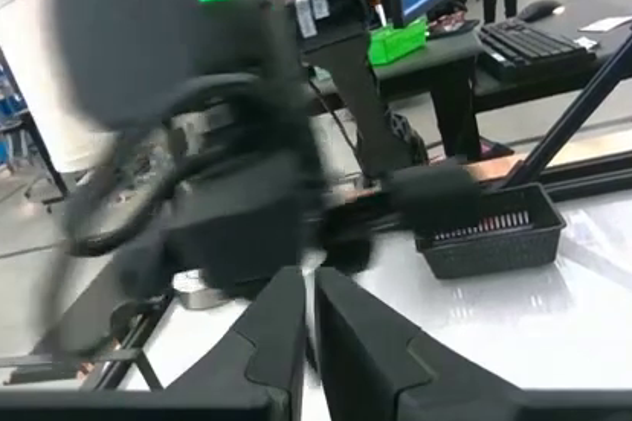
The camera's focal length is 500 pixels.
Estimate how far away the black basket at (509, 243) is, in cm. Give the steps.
Actual span ~ 15.8 cm
Edge pixels: (417, 250), (562, 219)
Apparent span = sqrt((562 - 417)**2 + (250 - 219)**2) = 148 px
Depth = focal length * actual span / apparent span = 500 * 15.8 / 148 = 53.4 cm
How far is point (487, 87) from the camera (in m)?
0.973
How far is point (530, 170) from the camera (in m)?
0.650
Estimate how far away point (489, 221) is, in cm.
64.5
